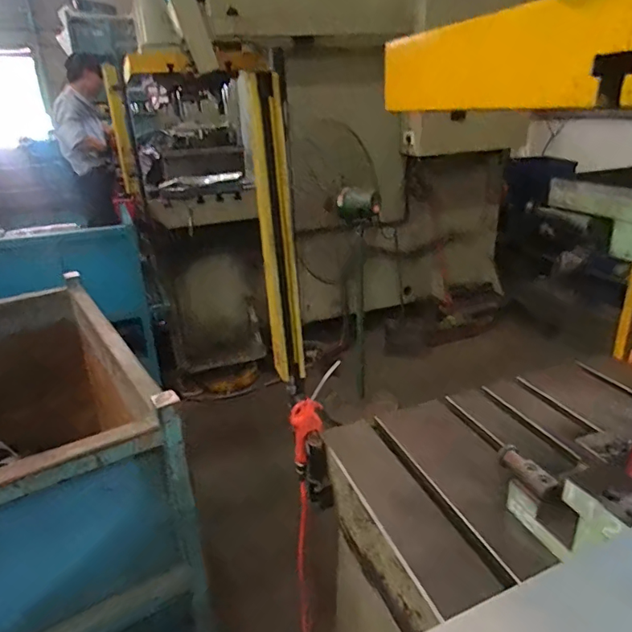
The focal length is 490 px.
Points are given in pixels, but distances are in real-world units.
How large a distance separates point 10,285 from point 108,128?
2.875 ft

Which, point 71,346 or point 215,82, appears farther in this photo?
point 215,82

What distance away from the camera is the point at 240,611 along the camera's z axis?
7.138ft

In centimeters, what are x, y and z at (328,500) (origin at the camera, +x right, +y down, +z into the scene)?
(2.6, 38.1, 101.1)

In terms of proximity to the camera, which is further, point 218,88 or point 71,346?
point 218,88

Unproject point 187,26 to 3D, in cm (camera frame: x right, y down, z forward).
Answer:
(-56.5, -127.6, 215.7)

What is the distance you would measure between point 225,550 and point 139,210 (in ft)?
5.533

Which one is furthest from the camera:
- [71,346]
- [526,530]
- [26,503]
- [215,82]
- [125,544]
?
[215,82]

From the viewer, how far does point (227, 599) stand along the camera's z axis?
2.239 metres

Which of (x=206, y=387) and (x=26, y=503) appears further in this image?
(x=206, y=387)

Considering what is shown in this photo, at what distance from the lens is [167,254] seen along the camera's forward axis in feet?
8.757

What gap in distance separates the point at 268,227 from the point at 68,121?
1.887 meters

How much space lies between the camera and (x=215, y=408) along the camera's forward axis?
110.37 inches

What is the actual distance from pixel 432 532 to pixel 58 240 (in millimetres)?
1840

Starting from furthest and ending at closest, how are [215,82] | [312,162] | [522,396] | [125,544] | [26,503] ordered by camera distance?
[312,162]
[215,82]
[522,396]
[125,544]
[26,503]

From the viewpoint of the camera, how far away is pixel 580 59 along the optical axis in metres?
0.407

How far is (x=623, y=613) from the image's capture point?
1.480 feet

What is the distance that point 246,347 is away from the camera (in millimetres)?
2873

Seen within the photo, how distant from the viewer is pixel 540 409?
3.782 ft

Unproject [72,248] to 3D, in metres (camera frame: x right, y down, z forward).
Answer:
(-1.014, -0.283, 2.041)

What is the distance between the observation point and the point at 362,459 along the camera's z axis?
39.45 inches

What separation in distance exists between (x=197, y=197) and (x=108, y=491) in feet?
5.739

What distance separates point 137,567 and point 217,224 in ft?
6.019
